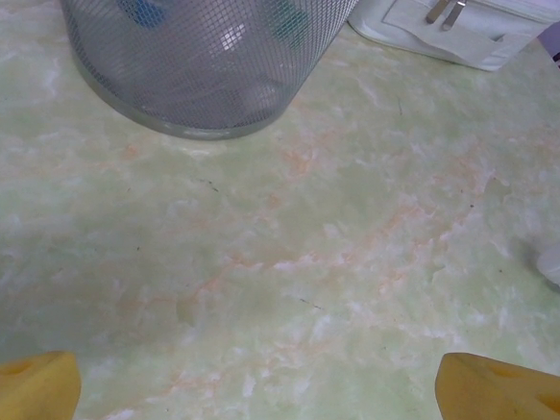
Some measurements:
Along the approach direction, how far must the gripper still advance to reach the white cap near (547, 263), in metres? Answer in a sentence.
To be level with the white cap near (547, 263), the gripper must still advance 0.235 metres.
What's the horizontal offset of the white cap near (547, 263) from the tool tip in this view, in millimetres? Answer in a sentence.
The TCP must translate sideways to align with the white cap near (547, 263), by 278 millimetres to the right.
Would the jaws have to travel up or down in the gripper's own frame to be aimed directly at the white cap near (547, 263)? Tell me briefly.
It's down.
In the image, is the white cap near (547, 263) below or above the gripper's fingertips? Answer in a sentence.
In the image, the white cap near (547, 263) is above the gripper's fingertips.
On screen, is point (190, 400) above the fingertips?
No.
